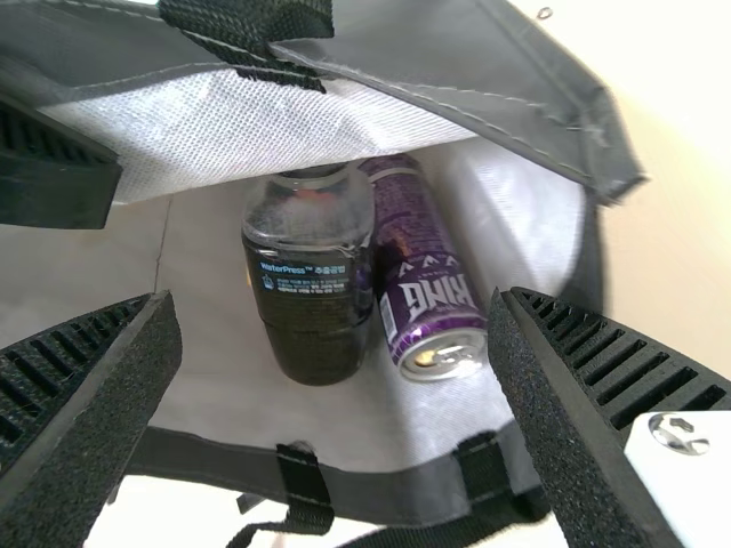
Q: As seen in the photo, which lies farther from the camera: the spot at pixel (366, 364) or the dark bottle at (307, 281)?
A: the spot at pixel (366, 364)
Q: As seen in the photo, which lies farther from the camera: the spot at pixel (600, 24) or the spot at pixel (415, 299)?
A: the spot at pixel (600, 24)
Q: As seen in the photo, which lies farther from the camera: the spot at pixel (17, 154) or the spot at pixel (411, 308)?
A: the spot at pixel (411, 308)
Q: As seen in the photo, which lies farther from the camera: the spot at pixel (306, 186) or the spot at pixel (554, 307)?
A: the spot at pixel (306, 186)
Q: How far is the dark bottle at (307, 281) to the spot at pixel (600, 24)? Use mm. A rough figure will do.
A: approx. 336 mm
